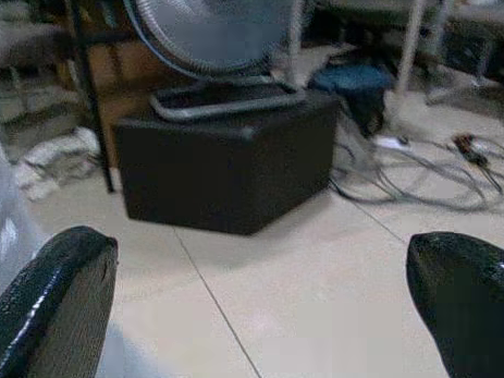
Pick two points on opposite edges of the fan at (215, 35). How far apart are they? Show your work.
Actual span ≈ 33.6 cm
Edge pixels: (142, 38), (287, 33)
Apparent span = √((287 − 142)² + (38 − 33)²) = 145 px
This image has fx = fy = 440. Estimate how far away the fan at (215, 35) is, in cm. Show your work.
Distance = focal length × actual span / apparent span = 440 × 33.6 / 145 = 102.0 cm
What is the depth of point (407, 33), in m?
1.45
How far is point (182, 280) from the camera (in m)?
1.00
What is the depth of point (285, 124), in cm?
103.4
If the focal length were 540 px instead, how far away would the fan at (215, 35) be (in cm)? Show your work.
Distance = focal length × actual span / apparent span = 540 × 33.6 / 145 = 125.1 cm
